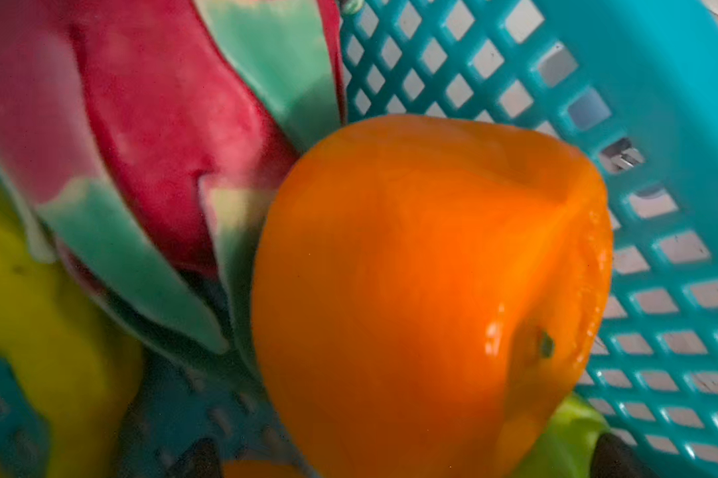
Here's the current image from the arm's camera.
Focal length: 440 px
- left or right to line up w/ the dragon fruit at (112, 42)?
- Left.
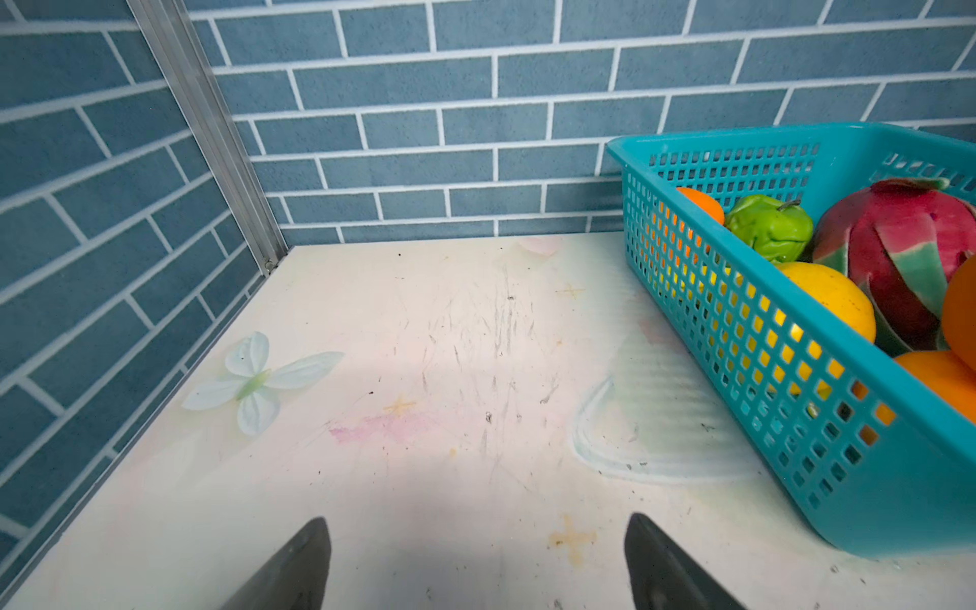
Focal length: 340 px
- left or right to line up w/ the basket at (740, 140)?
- Right.
